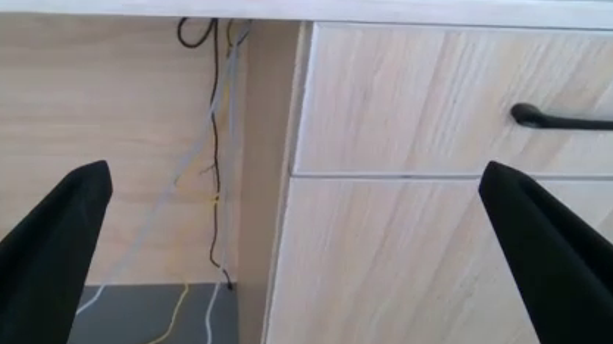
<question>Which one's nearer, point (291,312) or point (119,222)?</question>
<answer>point (291,312)</answer>
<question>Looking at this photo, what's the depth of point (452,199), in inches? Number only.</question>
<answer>17.2</answer>
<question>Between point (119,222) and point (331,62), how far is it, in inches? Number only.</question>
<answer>35.8</answer>
